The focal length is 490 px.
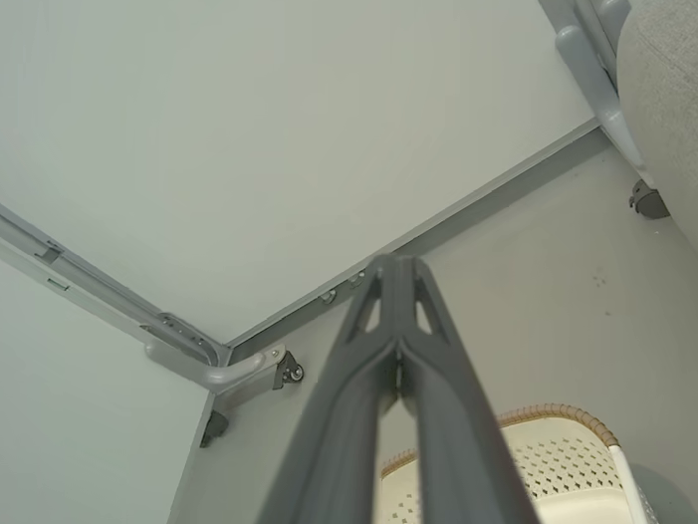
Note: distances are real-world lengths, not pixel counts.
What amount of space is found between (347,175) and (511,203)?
1.007ft

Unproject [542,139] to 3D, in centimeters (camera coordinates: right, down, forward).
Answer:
(32.2, -20.2, 78.3)

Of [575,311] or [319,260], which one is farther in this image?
[319,260]

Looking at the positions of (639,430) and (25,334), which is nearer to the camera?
(639,430)

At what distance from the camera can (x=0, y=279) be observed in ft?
2.80

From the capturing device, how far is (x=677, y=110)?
0.33 m

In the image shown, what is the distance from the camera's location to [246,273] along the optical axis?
102.6cm

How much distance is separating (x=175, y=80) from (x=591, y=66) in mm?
634

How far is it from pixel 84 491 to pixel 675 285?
917 mm

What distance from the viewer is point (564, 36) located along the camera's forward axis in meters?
0.66

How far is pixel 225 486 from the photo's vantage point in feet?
3.25

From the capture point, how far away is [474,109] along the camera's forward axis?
2.481ft

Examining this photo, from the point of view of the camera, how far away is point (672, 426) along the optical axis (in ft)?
1.63

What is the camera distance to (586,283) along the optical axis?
26.46 inches

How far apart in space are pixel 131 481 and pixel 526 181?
2.860 ft

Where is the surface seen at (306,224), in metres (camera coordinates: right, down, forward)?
(-0.080, -0.071, 0.933)

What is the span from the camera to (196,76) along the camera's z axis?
754mm

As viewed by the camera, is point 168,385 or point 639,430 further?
point 168,385

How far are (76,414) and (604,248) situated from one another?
0.89 metres

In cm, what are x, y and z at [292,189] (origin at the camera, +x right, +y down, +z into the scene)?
(-10.1, -13.0, 88.2)

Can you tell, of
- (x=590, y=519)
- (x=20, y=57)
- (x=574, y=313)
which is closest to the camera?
(x=590, y=519)

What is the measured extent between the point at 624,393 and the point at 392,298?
0.57 metres

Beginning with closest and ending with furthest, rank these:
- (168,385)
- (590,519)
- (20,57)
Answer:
(590,519) → (20,57) → (168,385)
